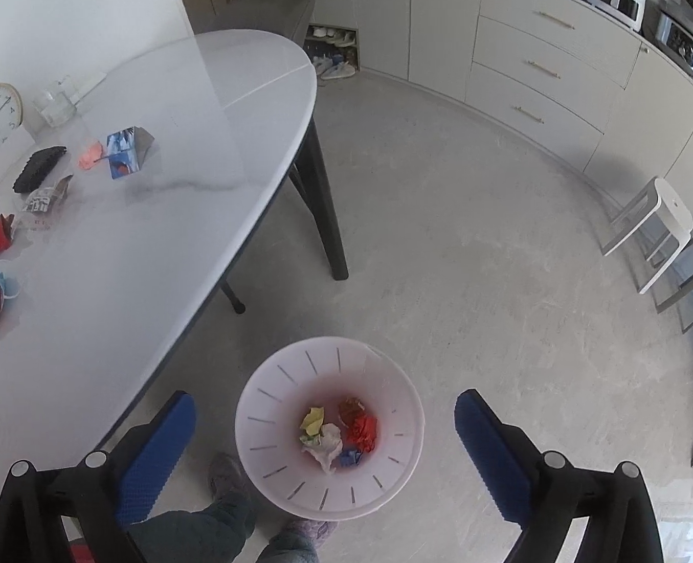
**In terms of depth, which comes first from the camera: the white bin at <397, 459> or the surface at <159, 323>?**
Pretty sure it's the surface at <159, 323>.

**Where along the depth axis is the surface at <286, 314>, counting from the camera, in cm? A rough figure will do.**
Looks like 102 cm.

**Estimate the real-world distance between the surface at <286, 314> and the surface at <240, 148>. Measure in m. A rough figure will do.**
Roughly 0.77 m.

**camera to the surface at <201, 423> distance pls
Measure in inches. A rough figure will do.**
It's about 34 in away.

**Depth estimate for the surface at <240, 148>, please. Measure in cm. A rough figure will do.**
Approximately 31 cm.

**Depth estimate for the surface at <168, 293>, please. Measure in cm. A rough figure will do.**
Roughly 22 cm.

